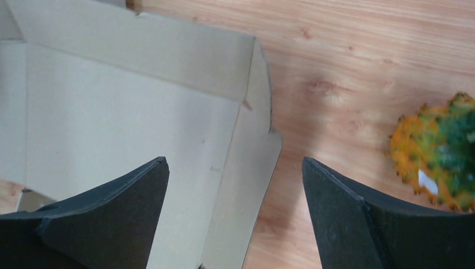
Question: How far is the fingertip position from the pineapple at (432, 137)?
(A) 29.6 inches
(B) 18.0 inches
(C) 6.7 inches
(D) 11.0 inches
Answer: (C)

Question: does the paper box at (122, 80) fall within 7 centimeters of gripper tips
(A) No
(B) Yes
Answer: (A)

